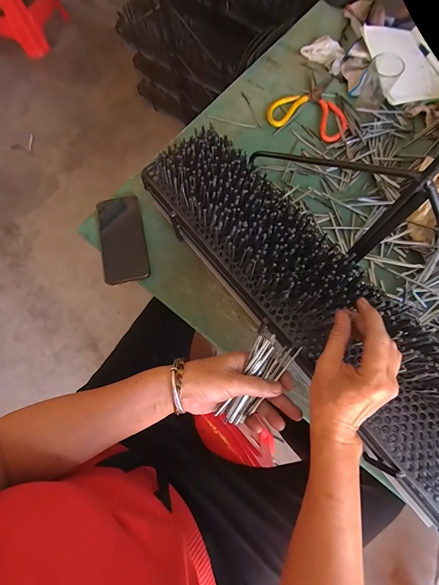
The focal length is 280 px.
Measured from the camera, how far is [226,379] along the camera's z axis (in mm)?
302

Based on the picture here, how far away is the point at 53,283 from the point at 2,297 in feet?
0.775

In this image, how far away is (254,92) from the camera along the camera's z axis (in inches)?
23.65

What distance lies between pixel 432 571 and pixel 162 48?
197.9 centimetres

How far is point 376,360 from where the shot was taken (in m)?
0.246

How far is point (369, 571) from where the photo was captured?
85.4cm

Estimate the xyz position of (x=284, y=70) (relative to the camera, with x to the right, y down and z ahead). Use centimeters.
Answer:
(14.5, -49.3, 62.2)

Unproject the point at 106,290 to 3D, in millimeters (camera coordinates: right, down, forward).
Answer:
(-468, -8, 1163)

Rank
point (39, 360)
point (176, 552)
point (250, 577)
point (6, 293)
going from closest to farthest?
1. point (176, 552)
2. point (250, 577)
3. point (39, 360)
4. point (6, 293)

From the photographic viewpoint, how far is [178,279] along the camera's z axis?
48.0 centimetres

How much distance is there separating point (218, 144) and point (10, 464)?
466 mm

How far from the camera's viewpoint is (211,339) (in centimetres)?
43.9

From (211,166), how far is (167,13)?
39.61 inches

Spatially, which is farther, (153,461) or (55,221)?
(55,221)

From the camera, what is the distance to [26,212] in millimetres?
1286

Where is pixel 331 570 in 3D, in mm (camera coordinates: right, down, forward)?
(91, 227, 229)

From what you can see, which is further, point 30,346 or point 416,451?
point 30,346

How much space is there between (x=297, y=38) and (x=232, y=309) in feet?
2.169

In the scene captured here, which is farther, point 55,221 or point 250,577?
point 55,221

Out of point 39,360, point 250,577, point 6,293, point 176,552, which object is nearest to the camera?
point 176,552

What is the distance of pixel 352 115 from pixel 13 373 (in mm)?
1301

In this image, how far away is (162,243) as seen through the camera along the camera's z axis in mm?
500

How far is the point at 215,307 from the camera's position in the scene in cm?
45.5
